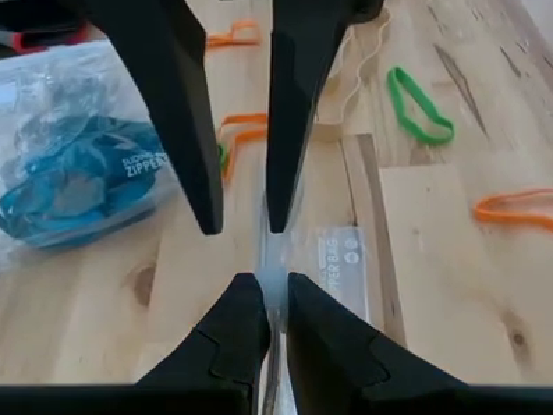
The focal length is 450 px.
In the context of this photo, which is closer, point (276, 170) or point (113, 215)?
point (276, 170)

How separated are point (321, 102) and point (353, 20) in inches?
7.25

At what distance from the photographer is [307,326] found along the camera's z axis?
8.2 cm

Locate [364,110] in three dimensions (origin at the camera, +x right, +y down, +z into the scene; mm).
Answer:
(60, -67, 323)

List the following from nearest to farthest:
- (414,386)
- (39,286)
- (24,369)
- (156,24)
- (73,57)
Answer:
(414,386), (156,24), (24,369), (39,286), (73,57)

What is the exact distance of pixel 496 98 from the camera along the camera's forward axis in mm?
321

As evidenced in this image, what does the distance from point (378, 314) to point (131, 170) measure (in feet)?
0.522

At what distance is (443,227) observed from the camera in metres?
0.260

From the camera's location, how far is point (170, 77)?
118mm

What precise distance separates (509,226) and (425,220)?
4.3 centimetres

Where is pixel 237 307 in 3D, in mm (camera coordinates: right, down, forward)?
(-8, 19, 85)

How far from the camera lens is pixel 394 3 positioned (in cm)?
40.5

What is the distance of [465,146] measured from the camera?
0.296 m

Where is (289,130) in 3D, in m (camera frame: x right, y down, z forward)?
(0.003, -0.020, 0.121)

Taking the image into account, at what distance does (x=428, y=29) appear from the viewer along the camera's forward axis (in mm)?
377

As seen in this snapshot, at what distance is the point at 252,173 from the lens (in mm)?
295

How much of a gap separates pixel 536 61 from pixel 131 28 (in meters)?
0.324

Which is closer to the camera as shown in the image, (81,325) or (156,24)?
(156,24)

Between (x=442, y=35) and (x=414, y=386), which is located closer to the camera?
(x=414, y=386)

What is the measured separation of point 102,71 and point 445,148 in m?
0.245

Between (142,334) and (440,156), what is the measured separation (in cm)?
20.8

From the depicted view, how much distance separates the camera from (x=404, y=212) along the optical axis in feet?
0.880

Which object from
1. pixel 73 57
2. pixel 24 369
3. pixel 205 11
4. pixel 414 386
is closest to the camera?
pixel 414 386
